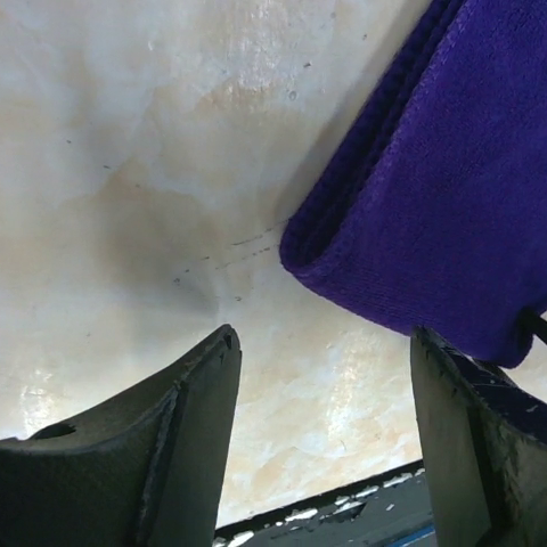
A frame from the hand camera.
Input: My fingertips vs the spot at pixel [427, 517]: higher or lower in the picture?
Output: Higher.
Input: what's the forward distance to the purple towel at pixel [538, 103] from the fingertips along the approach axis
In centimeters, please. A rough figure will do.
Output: ~7 centimeters.
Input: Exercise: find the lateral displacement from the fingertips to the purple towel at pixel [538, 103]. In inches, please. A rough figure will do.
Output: Right 3 inches.
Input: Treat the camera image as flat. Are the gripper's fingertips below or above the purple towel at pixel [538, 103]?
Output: Below.
